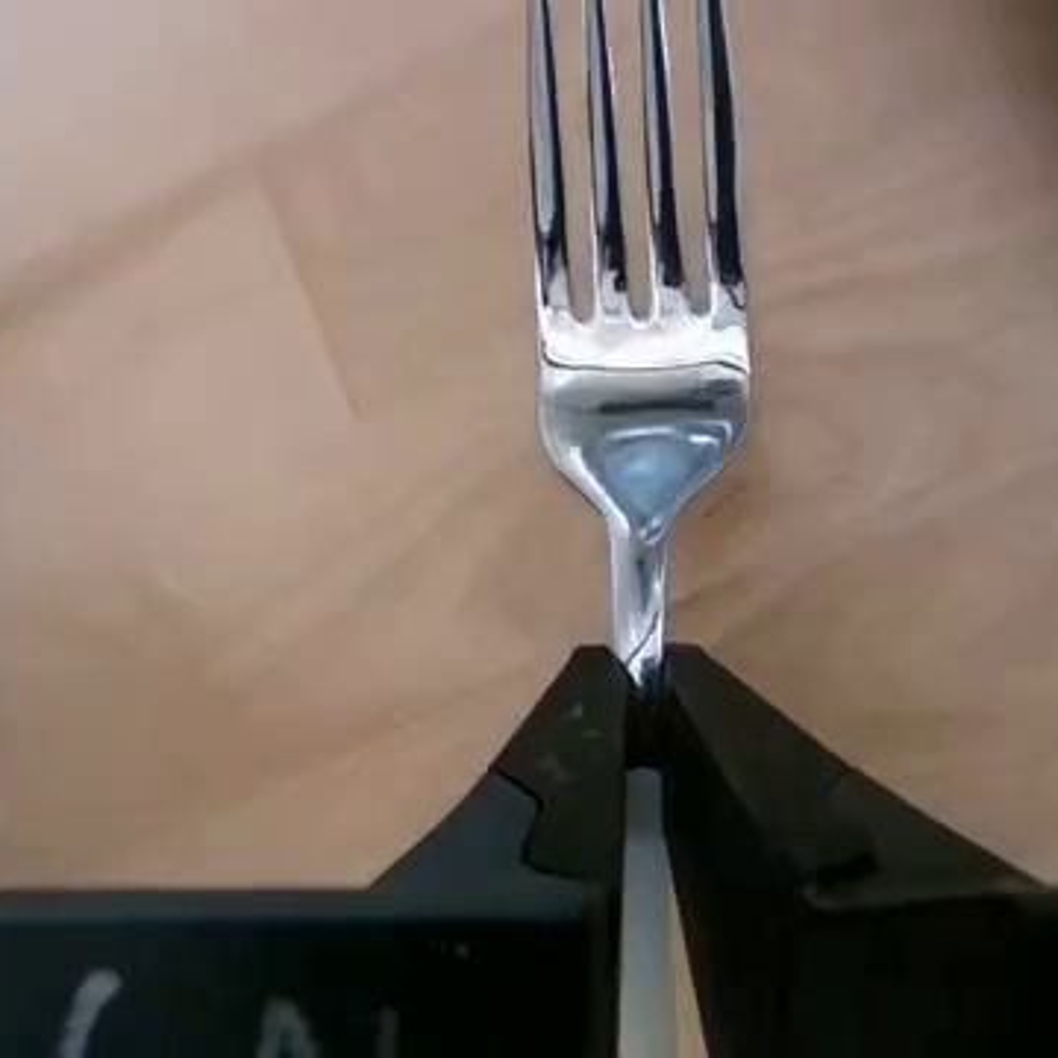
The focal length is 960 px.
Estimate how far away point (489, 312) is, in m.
0.150
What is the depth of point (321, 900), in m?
0.036
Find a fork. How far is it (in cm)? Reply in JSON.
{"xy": [642, 368], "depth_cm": 11.7}
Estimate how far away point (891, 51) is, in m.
0.136
